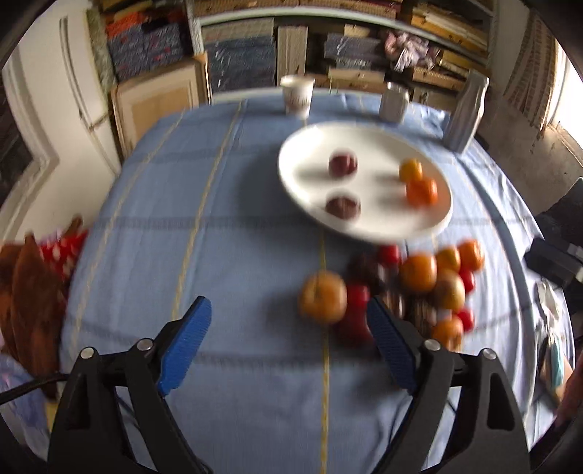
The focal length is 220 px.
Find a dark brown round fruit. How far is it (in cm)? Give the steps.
Location: (343, 163)
Endpoints: (328, 164), (357, 164)
Size in the image = 357 - 328 = 29 px
Actual size ≈ 4.0 cm
Distance = focal length · actual size / size in the image = 220 · 4.0 / 29 = 30.3 cm
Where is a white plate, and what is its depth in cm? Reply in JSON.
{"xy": [387, 219], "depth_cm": 26.4}
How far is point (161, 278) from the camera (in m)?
0.232
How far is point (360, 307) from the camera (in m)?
0.190
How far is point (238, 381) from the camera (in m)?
0.174
